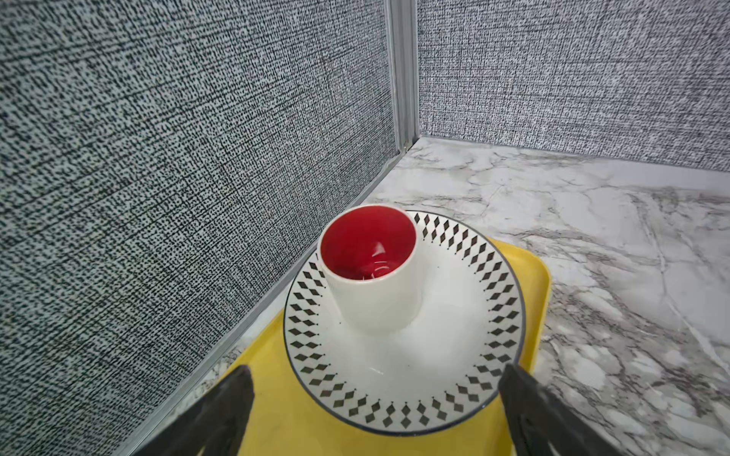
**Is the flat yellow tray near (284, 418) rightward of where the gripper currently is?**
No

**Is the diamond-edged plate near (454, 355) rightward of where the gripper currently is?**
Yes

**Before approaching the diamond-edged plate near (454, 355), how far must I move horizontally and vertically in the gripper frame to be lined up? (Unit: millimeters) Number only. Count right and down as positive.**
65, 89

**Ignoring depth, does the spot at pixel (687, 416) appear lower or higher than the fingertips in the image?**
Lower

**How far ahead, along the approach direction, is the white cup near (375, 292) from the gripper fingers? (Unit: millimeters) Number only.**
78

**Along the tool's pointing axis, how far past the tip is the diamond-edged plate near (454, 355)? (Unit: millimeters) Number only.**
80

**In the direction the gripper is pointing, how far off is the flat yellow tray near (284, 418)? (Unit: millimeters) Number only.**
54

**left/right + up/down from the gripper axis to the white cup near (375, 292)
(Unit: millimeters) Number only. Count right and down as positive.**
2, 27

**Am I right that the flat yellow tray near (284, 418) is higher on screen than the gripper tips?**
No

